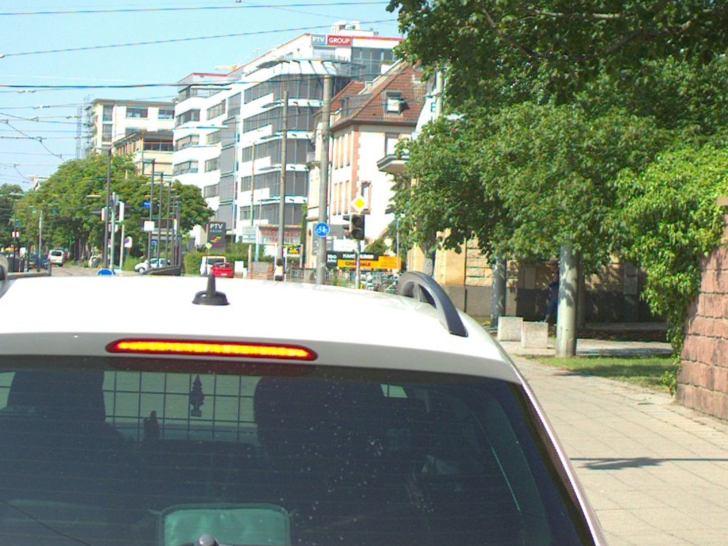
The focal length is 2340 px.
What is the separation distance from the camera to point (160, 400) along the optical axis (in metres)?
3.92

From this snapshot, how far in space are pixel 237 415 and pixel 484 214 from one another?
48.5m

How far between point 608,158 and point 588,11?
352 inches

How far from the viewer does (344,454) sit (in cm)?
392

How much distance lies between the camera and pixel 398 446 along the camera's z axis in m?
3.91

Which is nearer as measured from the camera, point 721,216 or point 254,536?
point 254,536

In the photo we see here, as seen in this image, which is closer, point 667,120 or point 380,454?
point 380,454

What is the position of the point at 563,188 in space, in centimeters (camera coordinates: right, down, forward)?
(342, -144, 4026)

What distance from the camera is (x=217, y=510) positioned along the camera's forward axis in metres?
3.89

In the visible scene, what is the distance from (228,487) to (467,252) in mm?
55455

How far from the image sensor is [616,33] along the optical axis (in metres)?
29.3

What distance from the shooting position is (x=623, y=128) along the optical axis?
126 ft

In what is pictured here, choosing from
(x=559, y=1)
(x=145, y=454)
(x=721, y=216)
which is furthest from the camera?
(x=559, y=1)

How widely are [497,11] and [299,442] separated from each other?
967 inches

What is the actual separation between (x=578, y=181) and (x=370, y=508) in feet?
121

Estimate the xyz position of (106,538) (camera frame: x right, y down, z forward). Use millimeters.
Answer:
(-429, 439, 3886)

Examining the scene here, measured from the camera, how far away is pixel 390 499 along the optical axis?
3.68 meters

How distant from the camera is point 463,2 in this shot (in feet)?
90.5

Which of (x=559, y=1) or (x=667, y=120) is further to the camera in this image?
(x=667, y=120)

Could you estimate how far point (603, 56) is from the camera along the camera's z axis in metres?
28.8

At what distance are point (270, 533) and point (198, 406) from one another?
343 millimetres

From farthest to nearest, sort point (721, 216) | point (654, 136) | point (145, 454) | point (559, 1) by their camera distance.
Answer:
point (654, 136) > point (559, 1) > point (721, 216) > point (145, 454)

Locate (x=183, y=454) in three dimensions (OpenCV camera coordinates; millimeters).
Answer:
(-292, 290, 3758)
